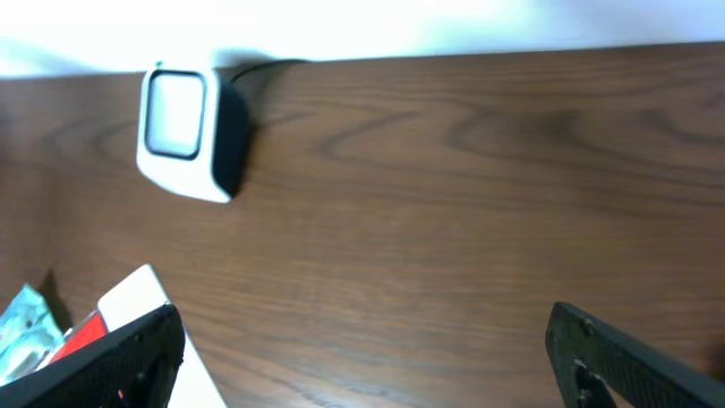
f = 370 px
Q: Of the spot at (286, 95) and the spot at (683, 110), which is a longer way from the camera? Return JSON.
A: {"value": "spot at (286, 95)"}
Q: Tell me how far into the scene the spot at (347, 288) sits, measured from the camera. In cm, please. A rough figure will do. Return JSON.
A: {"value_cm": 34}
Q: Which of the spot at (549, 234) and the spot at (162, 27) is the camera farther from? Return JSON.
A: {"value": "spot at (162, 27)"}
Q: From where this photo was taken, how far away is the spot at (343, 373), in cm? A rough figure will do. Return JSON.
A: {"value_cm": 32}
